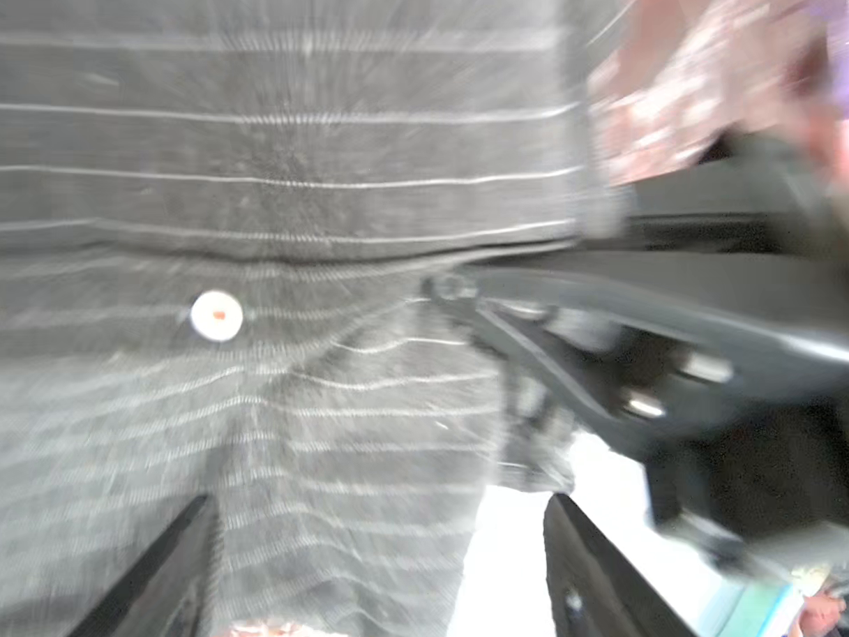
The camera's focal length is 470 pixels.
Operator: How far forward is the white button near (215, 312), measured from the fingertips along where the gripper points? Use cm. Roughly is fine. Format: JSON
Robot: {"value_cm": 5}
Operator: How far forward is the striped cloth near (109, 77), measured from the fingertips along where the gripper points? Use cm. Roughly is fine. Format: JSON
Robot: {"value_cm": 5}
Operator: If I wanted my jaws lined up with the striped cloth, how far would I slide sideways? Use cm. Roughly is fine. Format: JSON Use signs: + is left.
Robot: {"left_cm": 6}
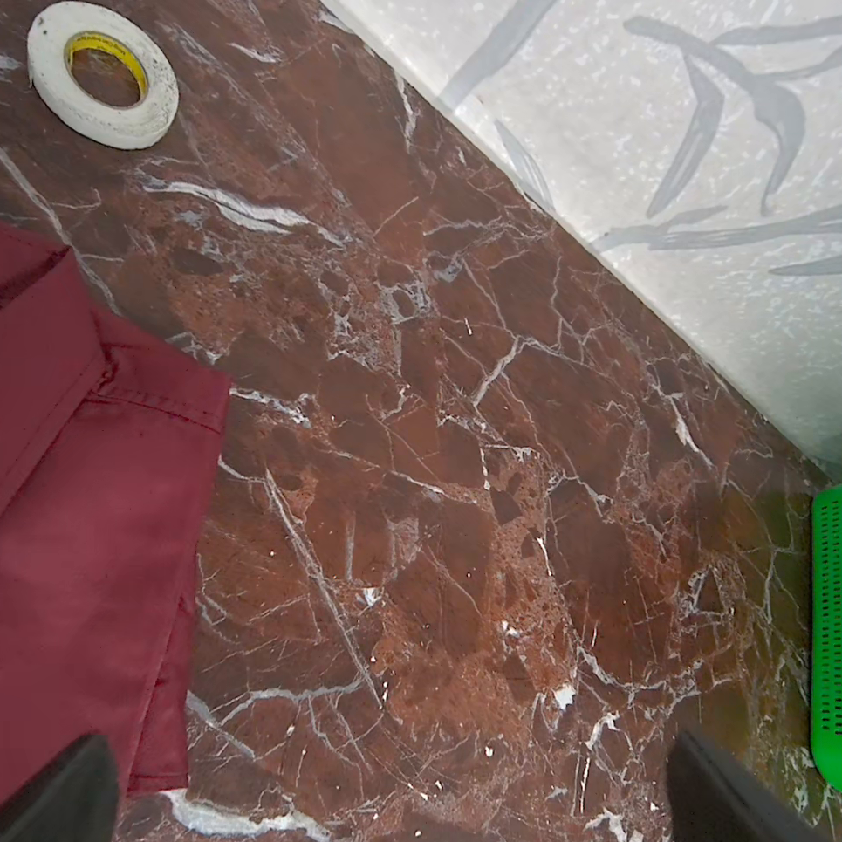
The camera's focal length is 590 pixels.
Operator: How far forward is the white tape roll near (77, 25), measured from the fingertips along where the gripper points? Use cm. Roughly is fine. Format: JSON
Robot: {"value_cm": 31}
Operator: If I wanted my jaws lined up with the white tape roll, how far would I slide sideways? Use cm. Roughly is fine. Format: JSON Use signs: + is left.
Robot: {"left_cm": 16}
